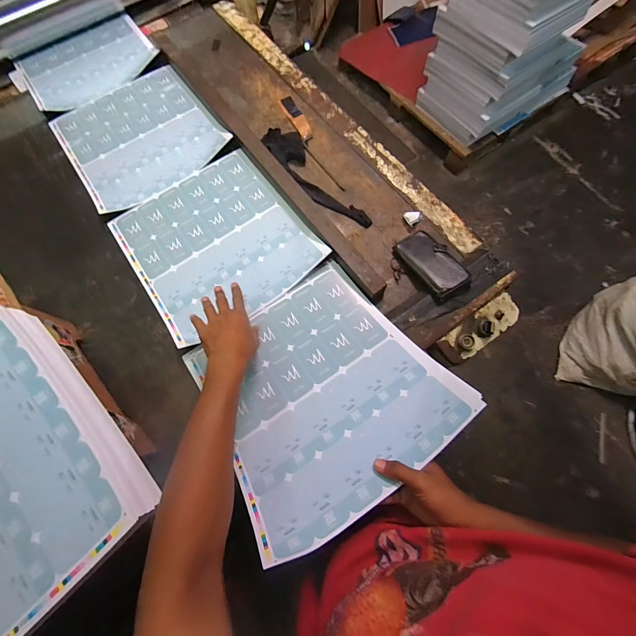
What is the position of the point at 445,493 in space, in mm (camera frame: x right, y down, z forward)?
(162, 224, 388)

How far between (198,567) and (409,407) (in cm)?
33.1

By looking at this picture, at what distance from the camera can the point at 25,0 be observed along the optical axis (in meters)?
0.864

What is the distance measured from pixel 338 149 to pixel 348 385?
0.578 m

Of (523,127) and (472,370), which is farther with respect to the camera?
(523,127)

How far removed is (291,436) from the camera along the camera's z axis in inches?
19.60

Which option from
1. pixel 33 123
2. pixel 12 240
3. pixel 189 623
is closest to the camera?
pixel 189 623

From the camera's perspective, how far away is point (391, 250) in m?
0.651

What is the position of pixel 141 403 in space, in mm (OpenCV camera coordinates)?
(-339, 164, 585)

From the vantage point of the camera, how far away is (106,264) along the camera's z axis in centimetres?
67.5

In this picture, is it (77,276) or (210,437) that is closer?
(210,437)

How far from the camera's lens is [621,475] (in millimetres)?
1136

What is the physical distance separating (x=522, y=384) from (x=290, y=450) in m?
1.187

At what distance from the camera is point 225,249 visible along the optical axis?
673mm

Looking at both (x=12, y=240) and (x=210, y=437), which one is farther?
(x=12, y=240)

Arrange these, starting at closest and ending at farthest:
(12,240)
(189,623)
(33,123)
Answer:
1. (189,623)
2. (12,240)
3. (33,123)

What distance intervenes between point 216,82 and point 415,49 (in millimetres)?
1284

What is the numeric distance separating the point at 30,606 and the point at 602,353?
163.7 centimetres

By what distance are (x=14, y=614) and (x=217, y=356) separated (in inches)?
13.42

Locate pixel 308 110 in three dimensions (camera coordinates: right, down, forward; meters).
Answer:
(-0.026, -0.544, 0.801)

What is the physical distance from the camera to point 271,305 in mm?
623

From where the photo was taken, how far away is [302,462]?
47.0cm

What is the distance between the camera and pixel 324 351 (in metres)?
0.573
